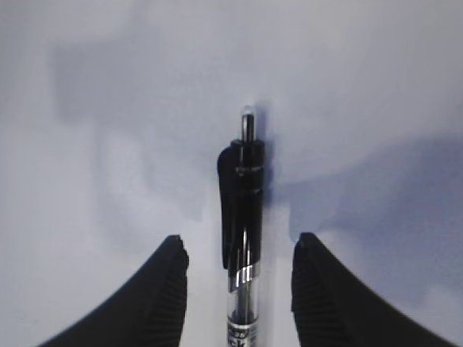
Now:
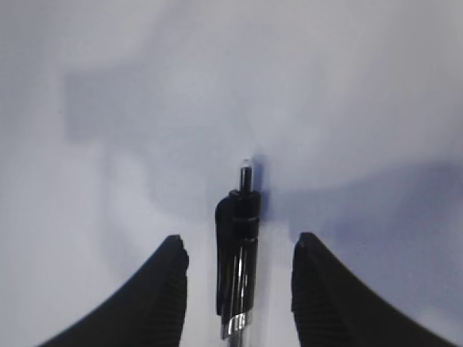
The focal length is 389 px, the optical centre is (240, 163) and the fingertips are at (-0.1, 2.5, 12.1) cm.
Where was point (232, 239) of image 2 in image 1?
[235, 191]
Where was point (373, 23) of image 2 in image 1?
out of view
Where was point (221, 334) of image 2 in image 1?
[228, 287]
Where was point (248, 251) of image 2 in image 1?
[253, 204]
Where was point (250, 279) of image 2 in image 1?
[256, 231]
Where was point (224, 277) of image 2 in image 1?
[229, 231]
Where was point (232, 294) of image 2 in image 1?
[238, 248]
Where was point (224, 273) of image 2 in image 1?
[229, 226]
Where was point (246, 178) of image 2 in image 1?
[248, 126]
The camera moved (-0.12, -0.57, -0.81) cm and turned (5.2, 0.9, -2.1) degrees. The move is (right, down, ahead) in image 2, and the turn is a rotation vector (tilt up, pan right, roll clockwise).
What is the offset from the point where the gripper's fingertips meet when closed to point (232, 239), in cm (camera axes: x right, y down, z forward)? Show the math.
Match in image 1: (235, 191)
Lens distortion: small
With the camera's turn undone = (235, 191) rotated by (-5.2, -0.9, 2.1) degrees = (227, 227)
Shift in y = 227 - 239 = -12 px
Pixels from centre = 227 - 163 = 64 px
Depth = (focal length · move down - pixels from centre · move ahead) / shift = (389 · (-0.57) - 64 · (-0.81)) / (-12) = (-221.73 - (-51.84)) / (-12) = -169.89 / (-12) = 14.2 cm
Right of the camera = (x - centre x) · depth / focal length = (232 - 240) · 14.2 / 389 = -0.3 cm
Down from the camera = (y - centre y) · depth / focal length = (239 - 163) · 14.2 / 389 = 2.8 cm
From the fingertips = (right, down, depth) - fingertips = (-0.3, 2.8, 14.2) - (-0.1, 2.5, 12.1) = (-0.2, 0.3, 2.1) cm
Would the fingertips close on that exact spot? no
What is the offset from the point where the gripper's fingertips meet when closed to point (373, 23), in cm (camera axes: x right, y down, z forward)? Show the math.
Match in image 1: out of view, so can't triangulate
Depth by eye ≈ 12.3 cm
Right of the camera = (x - centre x) · depth / focal length = (373 - 240) · 12.3 / 389 = 4.2 cm
Down from the camera = (y - centre y) · depth / focal length = (23 - 163) · 12.3 / 389 = -4.4 cm
From the fingertips = (right, down, depth) - fingertips = (4.2, -4.4, 12.3) - (-0.1, 2.5, 12.1) = (4.3, -6.9, 0.2) cm
Would the fingertips close on that exact spot? no
